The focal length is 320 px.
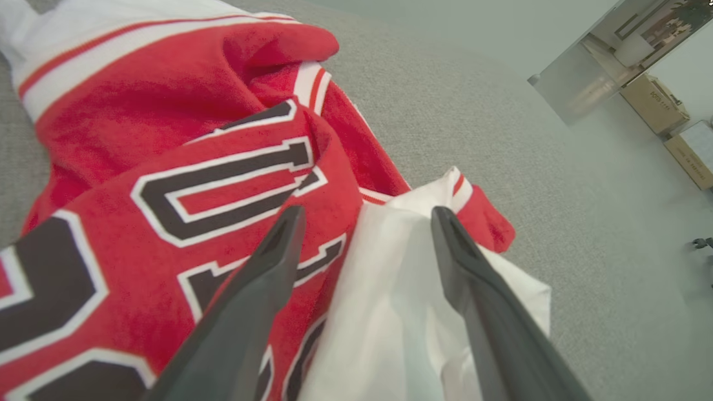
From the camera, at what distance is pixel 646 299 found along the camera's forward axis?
0.298m

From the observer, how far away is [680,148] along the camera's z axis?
2.611 m

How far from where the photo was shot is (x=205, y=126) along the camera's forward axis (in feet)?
0.415

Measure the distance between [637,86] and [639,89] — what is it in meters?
0.027

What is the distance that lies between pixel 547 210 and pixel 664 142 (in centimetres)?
375.1

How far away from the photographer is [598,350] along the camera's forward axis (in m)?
0.217

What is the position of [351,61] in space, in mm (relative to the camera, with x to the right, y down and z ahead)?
(-3, -102, 231)

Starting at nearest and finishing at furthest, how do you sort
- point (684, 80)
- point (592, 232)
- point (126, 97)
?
point (126, 97) < point (592, 232) < point (684, 80)

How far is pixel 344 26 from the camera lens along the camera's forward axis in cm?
25.1

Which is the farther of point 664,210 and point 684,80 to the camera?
point 684,80

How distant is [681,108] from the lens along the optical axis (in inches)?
100.64

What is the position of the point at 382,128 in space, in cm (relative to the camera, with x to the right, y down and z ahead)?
(1.8, -4.8, 21.1)

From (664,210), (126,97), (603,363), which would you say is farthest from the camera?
(664,210)

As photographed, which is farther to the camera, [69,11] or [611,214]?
[611,214]

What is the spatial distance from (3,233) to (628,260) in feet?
1.484

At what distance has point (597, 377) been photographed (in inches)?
8.00

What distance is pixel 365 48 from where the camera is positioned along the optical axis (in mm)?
255

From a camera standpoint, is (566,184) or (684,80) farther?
(684,80)

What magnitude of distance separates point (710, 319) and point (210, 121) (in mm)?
2134

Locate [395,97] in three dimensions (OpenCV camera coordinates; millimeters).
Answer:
(30, -79, 241)

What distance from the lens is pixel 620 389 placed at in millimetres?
211

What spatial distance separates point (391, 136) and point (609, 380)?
0.225 m

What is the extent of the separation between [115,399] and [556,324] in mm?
230
